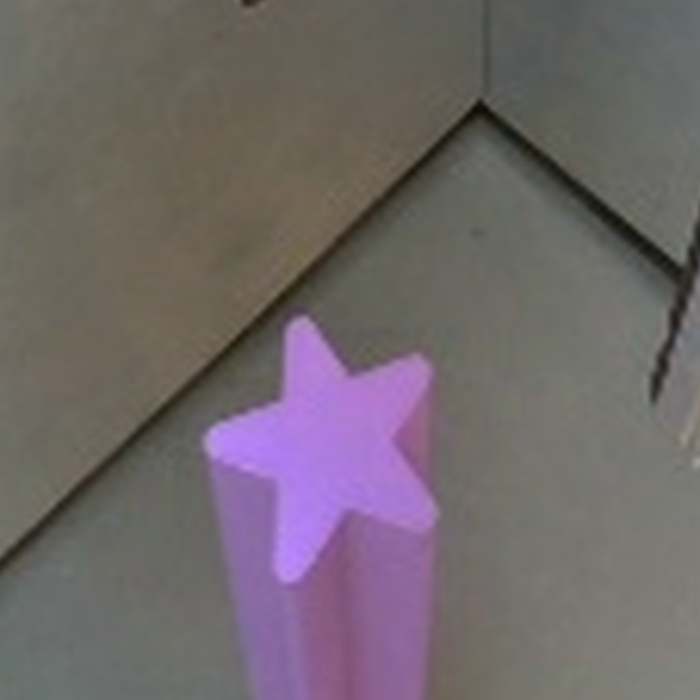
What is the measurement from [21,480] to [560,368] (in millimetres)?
198

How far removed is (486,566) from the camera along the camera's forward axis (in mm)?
333

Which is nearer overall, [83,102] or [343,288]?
[83,102]

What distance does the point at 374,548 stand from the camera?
176mm

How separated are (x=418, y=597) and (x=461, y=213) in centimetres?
24.7

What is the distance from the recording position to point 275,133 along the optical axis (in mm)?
381

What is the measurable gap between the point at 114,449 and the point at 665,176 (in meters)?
0.23

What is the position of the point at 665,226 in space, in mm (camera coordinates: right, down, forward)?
(130, -38, 391)

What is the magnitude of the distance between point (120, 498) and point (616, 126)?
0.751ft

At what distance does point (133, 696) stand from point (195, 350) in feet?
0.32

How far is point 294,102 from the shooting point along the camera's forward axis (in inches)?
15.14

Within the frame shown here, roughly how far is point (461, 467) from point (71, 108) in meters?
0.17

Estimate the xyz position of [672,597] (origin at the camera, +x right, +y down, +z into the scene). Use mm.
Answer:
(110, 63, 325)

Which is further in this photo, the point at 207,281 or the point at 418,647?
the point at 207,281

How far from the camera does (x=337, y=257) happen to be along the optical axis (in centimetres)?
40.3

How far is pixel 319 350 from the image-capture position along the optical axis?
188 mm

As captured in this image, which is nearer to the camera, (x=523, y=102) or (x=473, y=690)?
(x=473, y=690)

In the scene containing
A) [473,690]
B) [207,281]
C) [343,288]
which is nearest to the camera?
[473,690]

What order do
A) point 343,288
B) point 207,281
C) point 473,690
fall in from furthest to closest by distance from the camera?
1. point 343,288
2. point 207,281
3. point 473,690

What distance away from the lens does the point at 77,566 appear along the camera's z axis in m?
0.34

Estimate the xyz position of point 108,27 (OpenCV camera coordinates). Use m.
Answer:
(-0.085, -0.086, 0.347)

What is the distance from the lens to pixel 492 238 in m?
0.41

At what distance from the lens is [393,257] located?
15.85 inches
